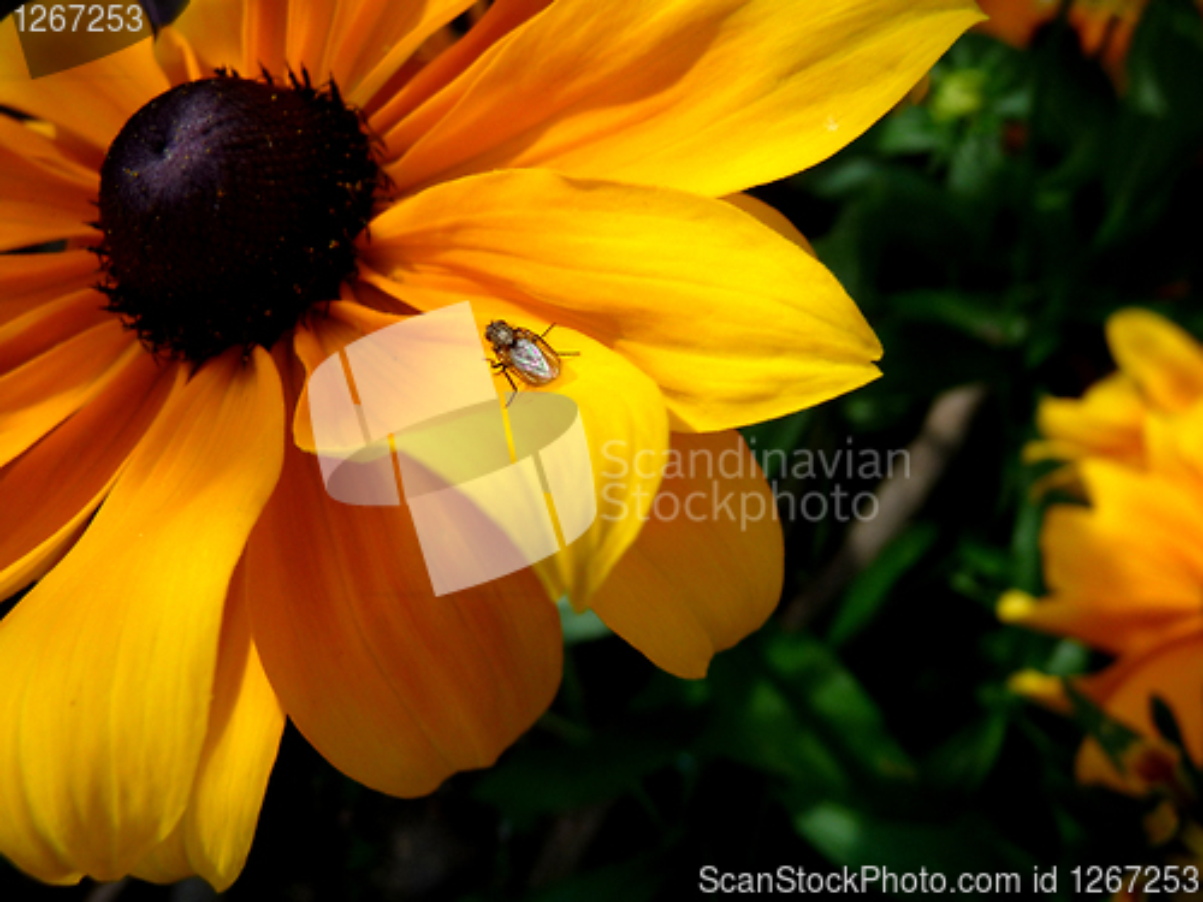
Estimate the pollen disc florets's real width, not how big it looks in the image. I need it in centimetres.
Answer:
2.0 cm.
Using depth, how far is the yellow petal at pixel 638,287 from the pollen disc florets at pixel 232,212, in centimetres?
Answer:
3.0 cm.
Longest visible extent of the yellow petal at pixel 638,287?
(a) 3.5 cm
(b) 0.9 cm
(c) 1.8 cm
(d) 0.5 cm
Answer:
a
